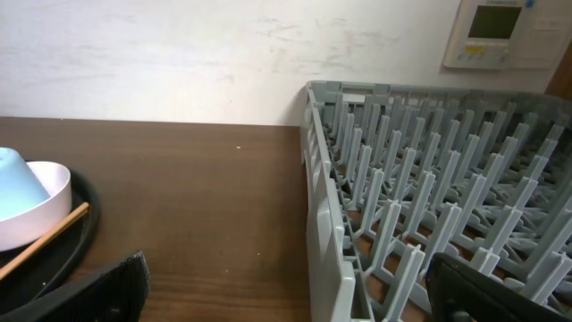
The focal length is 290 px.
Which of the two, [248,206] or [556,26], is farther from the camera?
[556,26]

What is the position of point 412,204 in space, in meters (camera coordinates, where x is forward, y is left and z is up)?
(0.318, -0.142, -0.049)

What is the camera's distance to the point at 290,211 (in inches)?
14.95

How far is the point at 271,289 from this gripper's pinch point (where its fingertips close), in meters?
0.205

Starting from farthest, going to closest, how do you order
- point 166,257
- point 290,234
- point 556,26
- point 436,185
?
point 556,26 > point 436,185 > point 290,234 > point 166,257

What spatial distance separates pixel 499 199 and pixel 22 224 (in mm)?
583

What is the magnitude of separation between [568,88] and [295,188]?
21.82 inches

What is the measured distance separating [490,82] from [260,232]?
55.5 cm

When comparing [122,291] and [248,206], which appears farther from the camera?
[248,206]

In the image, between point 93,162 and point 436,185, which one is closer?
point 436,185

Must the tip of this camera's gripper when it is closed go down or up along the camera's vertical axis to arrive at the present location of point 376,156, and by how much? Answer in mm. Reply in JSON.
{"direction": "up", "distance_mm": 40}

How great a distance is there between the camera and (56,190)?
1.139 ft

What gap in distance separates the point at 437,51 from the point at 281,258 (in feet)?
1.603

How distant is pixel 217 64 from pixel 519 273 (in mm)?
546

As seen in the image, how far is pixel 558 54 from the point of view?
54.3 cm

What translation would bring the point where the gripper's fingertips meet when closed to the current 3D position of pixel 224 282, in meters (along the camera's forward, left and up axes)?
(0.189, 0.057, -0.085)

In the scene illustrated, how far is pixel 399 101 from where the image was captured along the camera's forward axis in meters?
0.554

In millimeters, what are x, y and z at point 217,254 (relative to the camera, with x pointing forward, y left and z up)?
(313, 71, -102)

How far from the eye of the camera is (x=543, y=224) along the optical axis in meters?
0.359

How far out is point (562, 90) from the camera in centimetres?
54.7

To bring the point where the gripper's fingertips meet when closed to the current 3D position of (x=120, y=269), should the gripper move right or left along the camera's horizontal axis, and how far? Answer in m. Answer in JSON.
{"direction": "left", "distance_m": 0.046}

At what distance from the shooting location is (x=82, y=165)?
0.457 meters

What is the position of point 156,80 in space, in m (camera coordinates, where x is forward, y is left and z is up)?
(0.572, 0.251, 0.158)

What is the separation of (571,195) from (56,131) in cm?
82.9

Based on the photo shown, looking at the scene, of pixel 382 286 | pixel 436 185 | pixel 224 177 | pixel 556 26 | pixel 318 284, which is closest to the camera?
pixel 318 284

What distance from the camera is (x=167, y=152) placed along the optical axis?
19.85 inches

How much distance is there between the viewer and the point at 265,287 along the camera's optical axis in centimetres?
28.0
